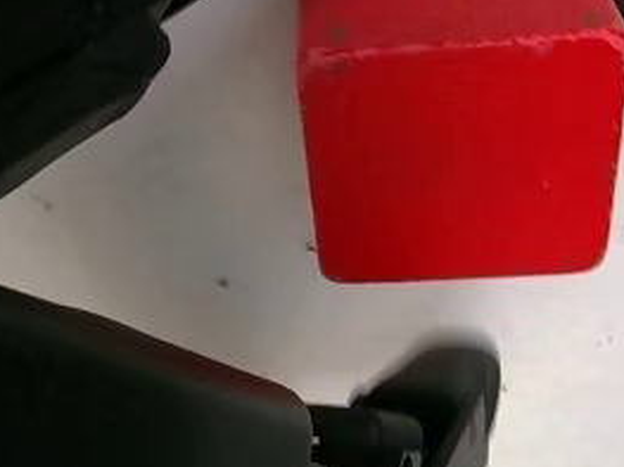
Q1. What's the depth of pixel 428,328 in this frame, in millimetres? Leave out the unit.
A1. 248

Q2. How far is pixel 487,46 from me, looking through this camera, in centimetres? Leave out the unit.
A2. 12.9

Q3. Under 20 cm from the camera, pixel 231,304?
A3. no

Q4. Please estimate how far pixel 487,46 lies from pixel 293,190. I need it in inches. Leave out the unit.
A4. 3.6

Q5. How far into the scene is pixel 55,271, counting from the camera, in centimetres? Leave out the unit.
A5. 23.5

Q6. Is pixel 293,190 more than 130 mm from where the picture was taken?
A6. yes

